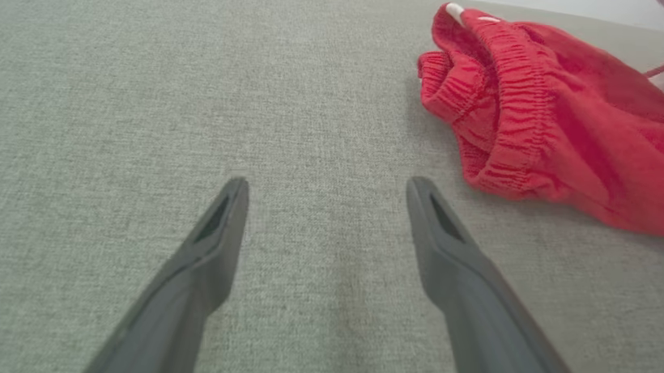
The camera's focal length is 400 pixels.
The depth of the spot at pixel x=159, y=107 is 20 centimetres.
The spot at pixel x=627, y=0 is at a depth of 62 centimetres.
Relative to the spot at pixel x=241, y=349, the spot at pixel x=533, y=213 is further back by 6 centimetres.
